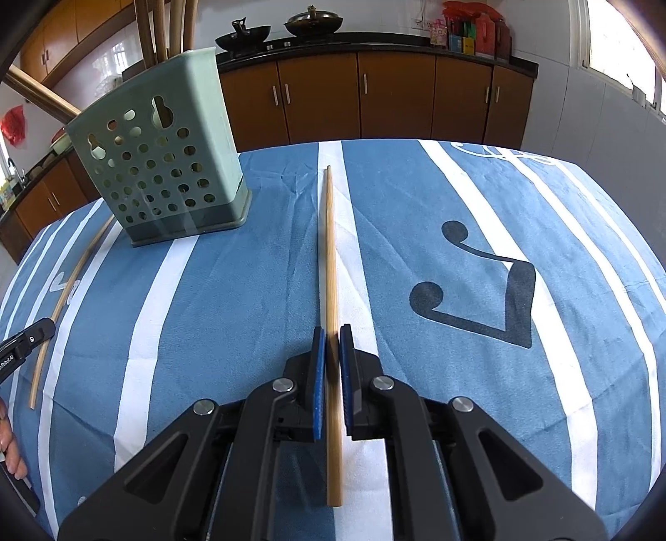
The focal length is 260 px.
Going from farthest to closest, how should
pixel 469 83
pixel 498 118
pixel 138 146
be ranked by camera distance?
pixel 498 118 > pixel 469 83 > pixel 138 146

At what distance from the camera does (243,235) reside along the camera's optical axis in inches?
7.57

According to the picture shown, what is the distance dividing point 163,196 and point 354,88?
1231 millimetres

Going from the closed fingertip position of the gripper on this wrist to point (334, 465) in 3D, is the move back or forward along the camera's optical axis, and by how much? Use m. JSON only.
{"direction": "back", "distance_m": 0.041}

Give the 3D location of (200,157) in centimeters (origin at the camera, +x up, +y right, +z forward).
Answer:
(7.8, -9.2, 15.0)

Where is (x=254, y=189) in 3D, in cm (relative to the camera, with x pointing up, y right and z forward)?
(7.9, -7.7, 23.6)

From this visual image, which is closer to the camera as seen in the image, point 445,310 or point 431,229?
point 445,310

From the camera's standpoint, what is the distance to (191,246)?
7.52 inches

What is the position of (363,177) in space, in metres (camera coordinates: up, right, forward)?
(0.091, 0.030, 0.238)

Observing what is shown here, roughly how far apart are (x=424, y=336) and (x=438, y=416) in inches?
2.50

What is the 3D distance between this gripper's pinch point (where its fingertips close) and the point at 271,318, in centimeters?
4.0

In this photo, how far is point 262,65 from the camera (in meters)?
0.888

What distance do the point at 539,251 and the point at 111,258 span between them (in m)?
0.403

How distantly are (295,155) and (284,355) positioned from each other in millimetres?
236

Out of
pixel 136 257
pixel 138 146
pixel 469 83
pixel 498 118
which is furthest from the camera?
pixel 498 118

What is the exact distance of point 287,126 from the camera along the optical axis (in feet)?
3.798

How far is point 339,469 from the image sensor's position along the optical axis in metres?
0.088

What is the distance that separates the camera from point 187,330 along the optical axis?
139mm

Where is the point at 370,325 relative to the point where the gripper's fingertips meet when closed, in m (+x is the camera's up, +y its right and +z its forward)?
(0.006, 0.019, 0.007)

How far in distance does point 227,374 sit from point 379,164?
24.0cm

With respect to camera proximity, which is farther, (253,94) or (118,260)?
(253,94)

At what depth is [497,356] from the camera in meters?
0.115

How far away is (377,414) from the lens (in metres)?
0.070

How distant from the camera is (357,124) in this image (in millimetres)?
1194

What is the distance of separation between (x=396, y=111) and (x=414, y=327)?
136.8cm

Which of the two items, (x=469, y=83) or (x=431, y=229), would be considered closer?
(x=431, y=229)

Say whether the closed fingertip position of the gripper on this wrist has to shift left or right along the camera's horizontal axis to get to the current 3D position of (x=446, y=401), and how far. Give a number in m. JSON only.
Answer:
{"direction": "right", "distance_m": 0.054}
